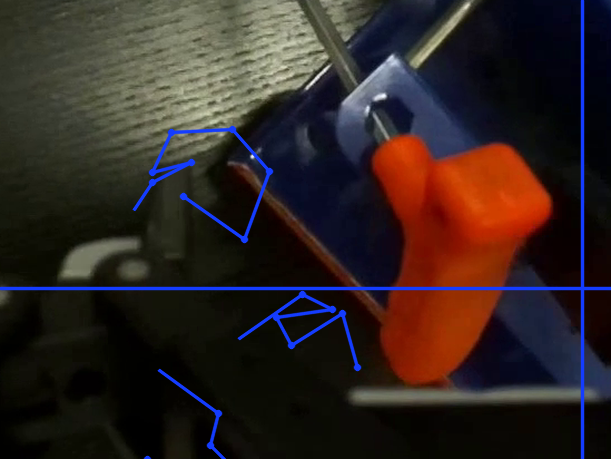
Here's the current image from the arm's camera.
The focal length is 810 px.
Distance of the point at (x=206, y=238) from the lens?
Estimated at 259 millimeters.
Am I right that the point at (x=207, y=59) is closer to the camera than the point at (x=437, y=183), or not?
no
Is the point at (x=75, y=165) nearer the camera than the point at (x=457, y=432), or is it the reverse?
Closer: the point at (x=457, y=432)
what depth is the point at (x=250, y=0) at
255 millimeters.
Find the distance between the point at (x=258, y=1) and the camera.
Maybe 256 millimeters.
